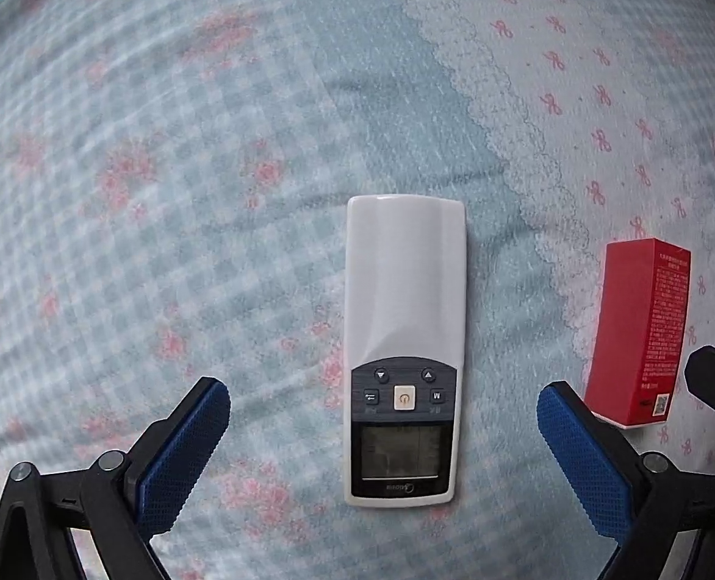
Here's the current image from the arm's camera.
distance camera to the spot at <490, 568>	18.2 cm.
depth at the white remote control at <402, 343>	16.8 cm.
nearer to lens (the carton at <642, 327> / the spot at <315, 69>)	The carton at <642, 327>.
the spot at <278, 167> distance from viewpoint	18.5 cm.
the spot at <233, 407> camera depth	18.3 cm.
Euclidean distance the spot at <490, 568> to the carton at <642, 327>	17.6 cm.
